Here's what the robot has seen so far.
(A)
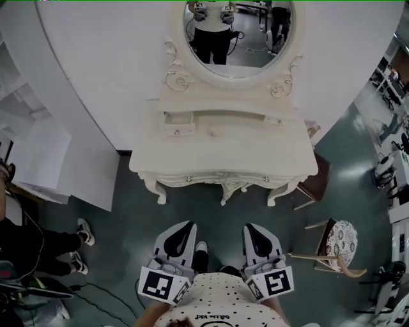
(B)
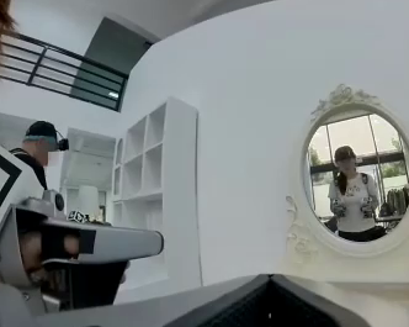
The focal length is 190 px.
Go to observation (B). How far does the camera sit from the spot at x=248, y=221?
94.4 centimeters.
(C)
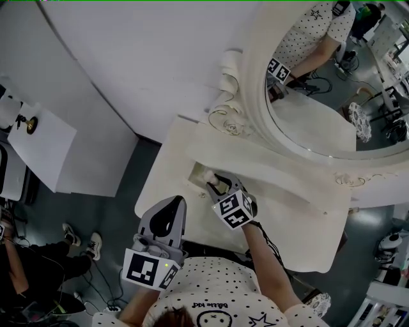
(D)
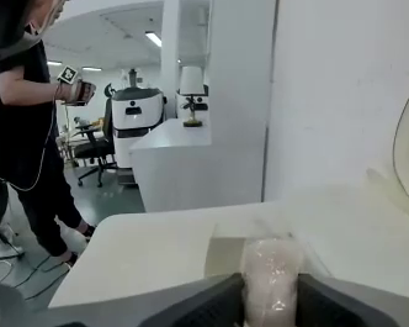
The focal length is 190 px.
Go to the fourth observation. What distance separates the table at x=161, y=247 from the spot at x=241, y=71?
70.4 centimeters.
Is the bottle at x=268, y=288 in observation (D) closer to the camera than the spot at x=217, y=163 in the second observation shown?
Yes.
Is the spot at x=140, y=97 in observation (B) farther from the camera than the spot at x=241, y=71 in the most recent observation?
Yes.
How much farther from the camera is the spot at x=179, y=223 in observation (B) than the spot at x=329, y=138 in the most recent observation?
83.7 centimeters.
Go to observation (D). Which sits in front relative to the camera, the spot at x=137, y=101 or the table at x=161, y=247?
The table at x=161, y=247.
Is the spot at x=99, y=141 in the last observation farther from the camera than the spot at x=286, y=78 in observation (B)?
Yes.
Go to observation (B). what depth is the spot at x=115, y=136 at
315.4 centimeters.
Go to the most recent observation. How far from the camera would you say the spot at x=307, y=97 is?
43.0 centimeters.
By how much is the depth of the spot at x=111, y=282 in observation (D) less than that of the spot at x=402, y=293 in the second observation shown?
6.0 centimeters.
